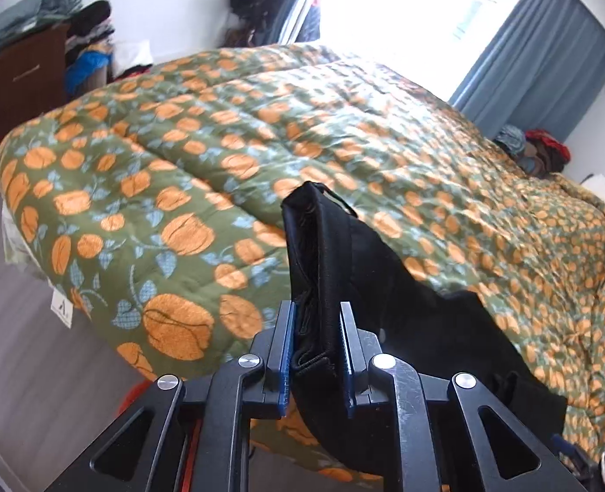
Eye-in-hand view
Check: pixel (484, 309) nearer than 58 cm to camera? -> Yes.
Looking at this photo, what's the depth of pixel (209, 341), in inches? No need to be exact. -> 7 in or so.
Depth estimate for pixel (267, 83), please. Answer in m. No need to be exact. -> Somewhere near 0.56 m.
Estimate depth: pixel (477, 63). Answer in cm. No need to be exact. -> About 148 cm.
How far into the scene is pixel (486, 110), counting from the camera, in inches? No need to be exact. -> Somewhere near 64 in.
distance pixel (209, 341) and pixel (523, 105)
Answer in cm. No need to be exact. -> That's roughly 274 cm.
